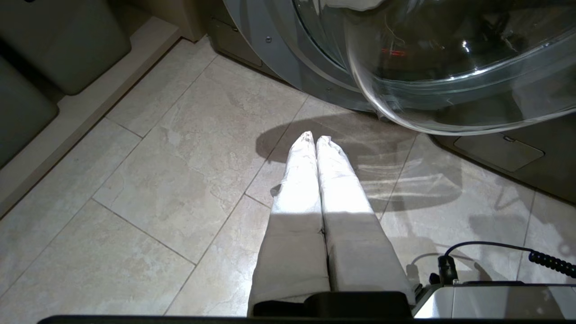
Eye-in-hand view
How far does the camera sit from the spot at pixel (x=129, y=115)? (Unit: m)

0.945 meters

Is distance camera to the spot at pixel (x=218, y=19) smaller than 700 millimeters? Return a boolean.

false

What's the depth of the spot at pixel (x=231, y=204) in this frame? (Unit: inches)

32.0 inches

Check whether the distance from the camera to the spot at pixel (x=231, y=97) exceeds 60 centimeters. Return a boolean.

true

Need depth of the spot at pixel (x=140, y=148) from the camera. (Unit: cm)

89.6 centimeters

